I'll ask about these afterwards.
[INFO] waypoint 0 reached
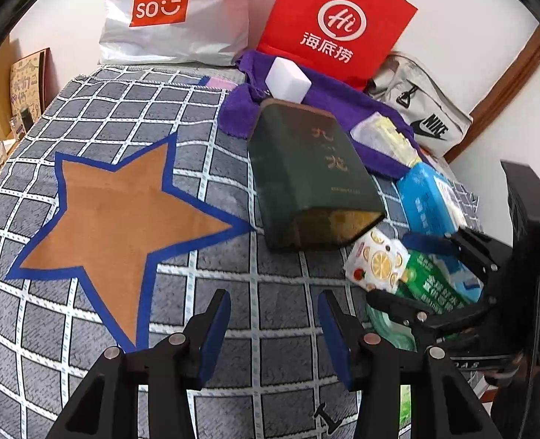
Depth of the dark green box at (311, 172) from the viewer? 0.140 meters
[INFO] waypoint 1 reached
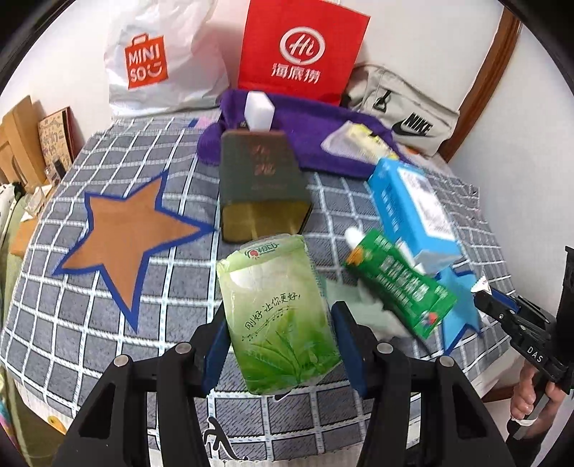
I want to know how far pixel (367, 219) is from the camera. 0.278 meters
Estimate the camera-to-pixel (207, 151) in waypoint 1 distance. 0.252 meters
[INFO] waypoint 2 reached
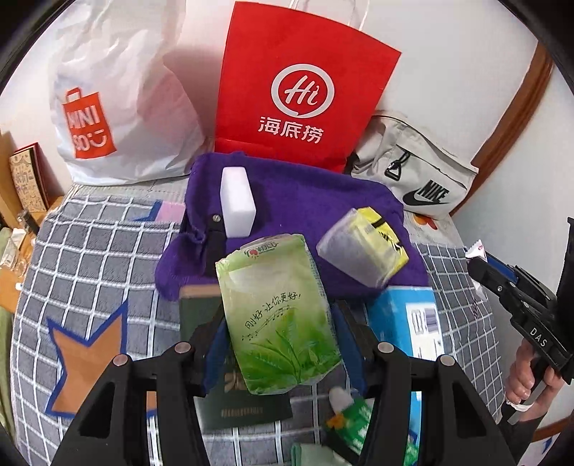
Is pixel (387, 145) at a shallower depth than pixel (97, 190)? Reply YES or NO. NO
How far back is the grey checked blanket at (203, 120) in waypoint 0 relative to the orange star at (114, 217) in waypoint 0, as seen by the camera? 0.080 meters
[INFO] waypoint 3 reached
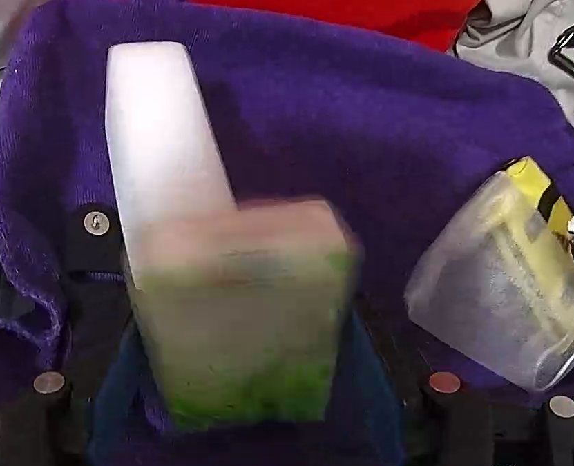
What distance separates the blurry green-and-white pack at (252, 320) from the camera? 0.101 meters
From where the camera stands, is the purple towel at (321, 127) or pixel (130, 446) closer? Pixel (130, 446)
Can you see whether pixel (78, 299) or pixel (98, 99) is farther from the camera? Pixel (98, 99)
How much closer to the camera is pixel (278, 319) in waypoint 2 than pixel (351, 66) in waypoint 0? 0.245 meters
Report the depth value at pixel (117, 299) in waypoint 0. 0.114 meters
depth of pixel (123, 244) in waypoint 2 0.224 meters
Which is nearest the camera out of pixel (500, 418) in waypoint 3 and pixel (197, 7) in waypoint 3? Pixel (500, 418) in waypoint 3
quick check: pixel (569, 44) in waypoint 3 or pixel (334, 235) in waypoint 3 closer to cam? Pixel (334, 235) in waypoint 3
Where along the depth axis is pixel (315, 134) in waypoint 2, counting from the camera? 0.297 meters
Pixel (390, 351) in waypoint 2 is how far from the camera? 0.071 meters
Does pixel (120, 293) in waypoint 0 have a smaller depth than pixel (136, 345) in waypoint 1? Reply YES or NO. YES
